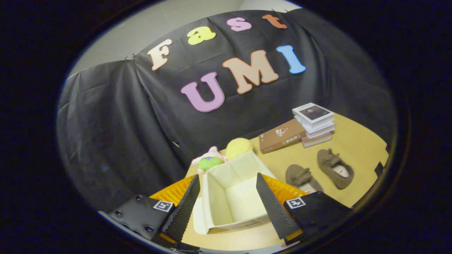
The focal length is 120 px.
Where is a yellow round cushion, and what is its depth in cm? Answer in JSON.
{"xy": [239, 146], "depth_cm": 61.4}
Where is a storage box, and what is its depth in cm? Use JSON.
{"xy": [289, 132], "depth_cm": 57.0}
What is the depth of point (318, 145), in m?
0.450
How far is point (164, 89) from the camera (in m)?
0.813
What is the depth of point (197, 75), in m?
0.764
